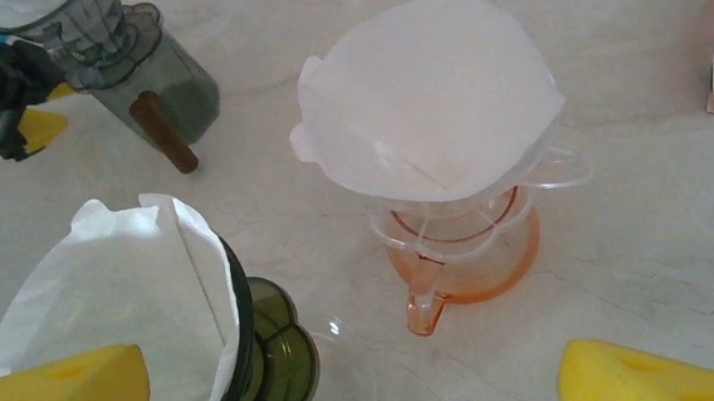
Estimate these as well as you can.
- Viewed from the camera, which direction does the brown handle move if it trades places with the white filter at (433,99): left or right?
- Right.
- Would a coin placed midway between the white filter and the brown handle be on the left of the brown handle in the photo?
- No.
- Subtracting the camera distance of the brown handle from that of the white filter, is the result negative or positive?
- Negative.
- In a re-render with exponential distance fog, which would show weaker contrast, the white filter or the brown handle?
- The brown handle.
